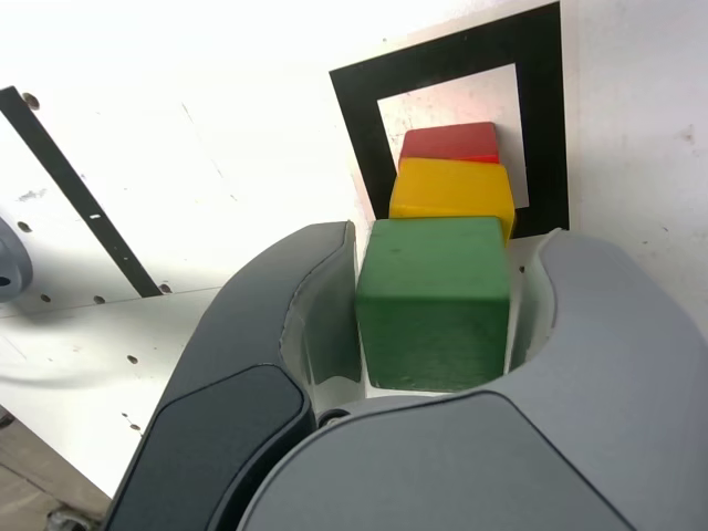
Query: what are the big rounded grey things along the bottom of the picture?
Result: the gripper's fingers
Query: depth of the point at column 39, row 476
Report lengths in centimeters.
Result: I'd say 217.5 centimeters.
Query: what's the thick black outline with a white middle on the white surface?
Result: it's a black square frame marked on the surface.
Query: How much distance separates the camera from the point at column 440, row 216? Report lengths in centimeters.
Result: Estimated at 14.0 centimeters.
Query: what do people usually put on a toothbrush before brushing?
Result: toothpaste
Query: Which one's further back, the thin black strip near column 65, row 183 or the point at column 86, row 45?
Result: I'd go with the thin black strip near column 65, row 183.
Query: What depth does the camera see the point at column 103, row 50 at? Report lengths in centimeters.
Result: Roughly 21.1 centimeters.
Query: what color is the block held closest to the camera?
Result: the closest block is green.
